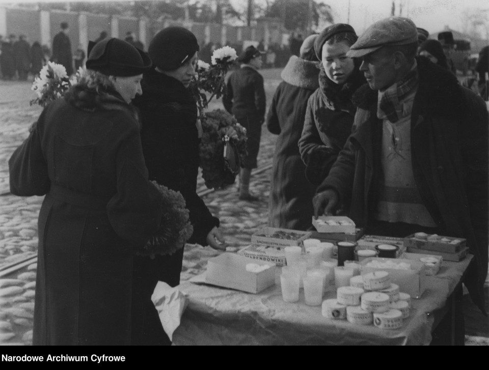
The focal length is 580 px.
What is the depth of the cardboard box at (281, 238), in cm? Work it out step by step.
Endpoints: (254, 232), (308, 238)
Real span ≈ 25.0 cm
Apparent span = √((308 − 254)² + (238 − 232)²) = 54 px
Distance from the camera = focal length × real span ÷ apparent span = 580 × 25.0 ÷ 54 = 268.5 cm
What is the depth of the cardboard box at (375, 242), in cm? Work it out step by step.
Endpoints: (356, 243), (406, 248)
Real span ≈ 23.0 cm
Apparent span = √((406 − 356)² + (248 − 243)²) = 50 px
Distance from the camera = focal length × real span ÷ apparent span = 580 × 23.0 ÷ 50 = 266.8 cm
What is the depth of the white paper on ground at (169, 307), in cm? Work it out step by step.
Endpoints: (169, 285), (169, 340)
Real span ≈ 19.4 cm
Apparent span = 340 − 285 = 55 px
Distance from the camera = focal length × real span ÷ apparent span = 580 × 19.4 ÷ 55 = 204.6 cm
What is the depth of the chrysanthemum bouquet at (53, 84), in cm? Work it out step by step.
Endpoints: (40, 106), (81, 66)
Real span ≈ 29.0 cm
Apparent span = √((81 − 40)² + (106 − 66)²) = 57 px
Distance from the camera = focal length × real span ÷ apparent span = 580 × 29.0 ÷ 57 = 295.1 cm
